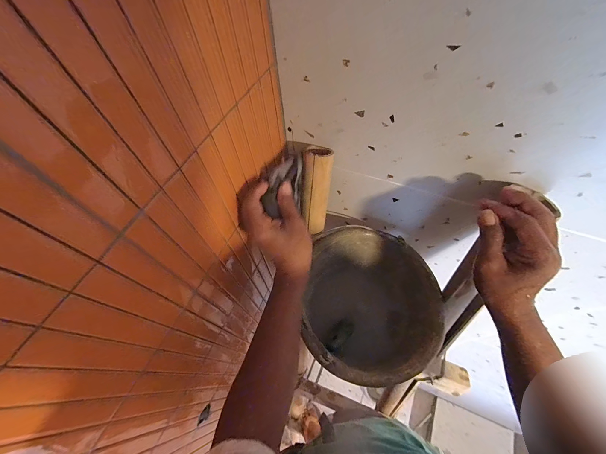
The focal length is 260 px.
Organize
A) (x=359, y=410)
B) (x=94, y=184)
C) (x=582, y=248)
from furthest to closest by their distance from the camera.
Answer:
(x=359, y=410) → (x=582, y=248) → (x=94, y=184)

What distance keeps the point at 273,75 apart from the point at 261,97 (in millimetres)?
37

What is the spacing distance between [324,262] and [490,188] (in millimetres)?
302

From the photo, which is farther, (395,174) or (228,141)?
(395,174)

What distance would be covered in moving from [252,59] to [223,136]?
0.292 feet

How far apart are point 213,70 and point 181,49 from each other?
0.042m

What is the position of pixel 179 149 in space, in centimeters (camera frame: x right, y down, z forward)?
(-10.7, -6.7, 22.5)

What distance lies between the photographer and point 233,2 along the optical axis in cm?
22.7

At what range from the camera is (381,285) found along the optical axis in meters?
0.503

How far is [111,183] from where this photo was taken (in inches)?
7.06

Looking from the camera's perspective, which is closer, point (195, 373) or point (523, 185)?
point (523, 185)

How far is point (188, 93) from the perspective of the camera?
8.48 inches

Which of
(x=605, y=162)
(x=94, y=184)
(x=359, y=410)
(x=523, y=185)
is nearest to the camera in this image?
(x=94, y=184)

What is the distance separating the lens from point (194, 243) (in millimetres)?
294

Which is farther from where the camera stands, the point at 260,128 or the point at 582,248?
the point at 582,248

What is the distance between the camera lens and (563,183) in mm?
312

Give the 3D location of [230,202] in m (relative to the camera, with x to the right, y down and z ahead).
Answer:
(-0.095, -0.032, 0.339)

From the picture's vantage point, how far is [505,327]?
0.308 metres

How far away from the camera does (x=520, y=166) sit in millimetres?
314

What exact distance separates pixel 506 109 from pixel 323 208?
10.55 inches

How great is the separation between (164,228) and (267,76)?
0.716 ft

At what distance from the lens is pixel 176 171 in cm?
22.9

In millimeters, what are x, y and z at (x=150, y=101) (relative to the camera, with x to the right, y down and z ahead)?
(-110, -91, 187)
